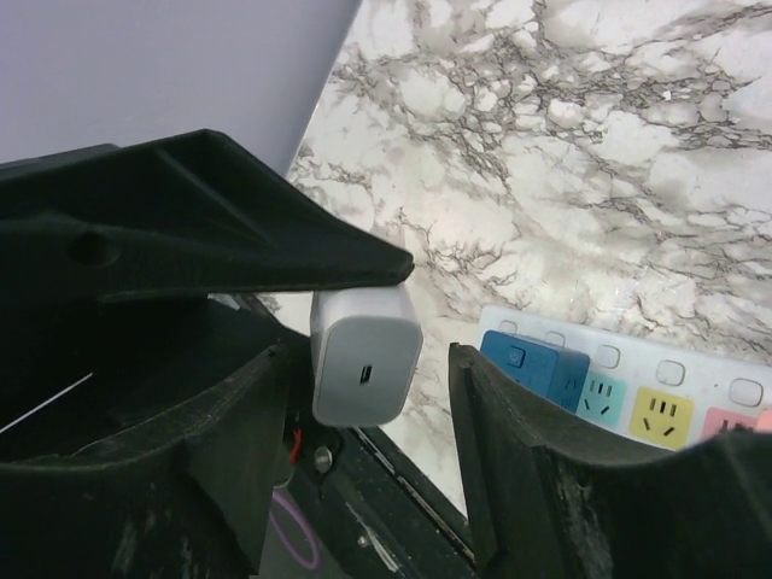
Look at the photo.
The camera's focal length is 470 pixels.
- Is the white power strip less than 20 inches from where the fingers end? Answer yes or no.
- yes
- What's the range from the camera to the white charger plug? Round it. Say it as you would aloud.
- five inches
